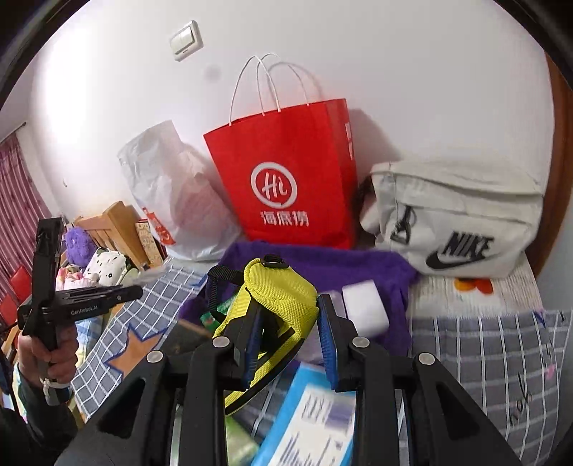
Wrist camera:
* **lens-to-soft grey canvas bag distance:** 25.2 centimeters
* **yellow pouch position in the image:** 283,290
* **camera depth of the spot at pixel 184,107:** 42.4 centimeters
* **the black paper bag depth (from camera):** not found
